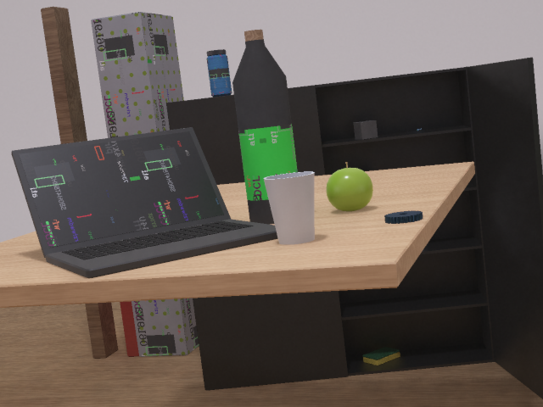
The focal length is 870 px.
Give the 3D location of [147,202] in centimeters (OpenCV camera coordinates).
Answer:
(-19.9, -0.2, 140.1)

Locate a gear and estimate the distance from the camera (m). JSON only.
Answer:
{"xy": [403, 217], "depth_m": 1.251}

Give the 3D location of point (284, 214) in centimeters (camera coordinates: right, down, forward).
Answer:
(1.8, 1.4, 117.9)

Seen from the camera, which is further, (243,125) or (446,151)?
(446,151)

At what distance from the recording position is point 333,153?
2.761m

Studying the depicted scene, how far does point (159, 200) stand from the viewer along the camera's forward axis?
1.411m

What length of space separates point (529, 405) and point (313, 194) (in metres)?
1.334

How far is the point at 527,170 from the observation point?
2.172 metres

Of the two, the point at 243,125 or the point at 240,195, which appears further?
the point at 240,195

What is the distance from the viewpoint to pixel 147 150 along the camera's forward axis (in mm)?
1455

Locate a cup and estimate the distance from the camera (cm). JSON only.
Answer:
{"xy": [293, 206], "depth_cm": 117.4}

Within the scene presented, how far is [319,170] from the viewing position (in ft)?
8.457

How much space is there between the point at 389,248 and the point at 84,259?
421 mm

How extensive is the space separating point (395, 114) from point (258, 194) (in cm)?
140.9

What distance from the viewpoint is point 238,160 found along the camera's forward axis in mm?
2594

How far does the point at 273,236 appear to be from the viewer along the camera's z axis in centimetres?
124.5

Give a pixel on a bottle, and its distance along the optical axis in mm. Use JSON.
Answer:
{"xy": [262, 123], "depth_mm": 1387}

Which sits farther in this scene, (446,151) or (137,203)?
(446,151)

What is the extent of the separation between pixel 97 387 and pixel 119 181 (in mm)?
1638

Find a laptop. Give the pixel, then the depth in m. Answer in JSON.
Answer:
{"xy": [128, 203], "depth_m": 1.389}

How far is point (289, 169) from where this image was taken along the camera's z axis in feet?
4.622
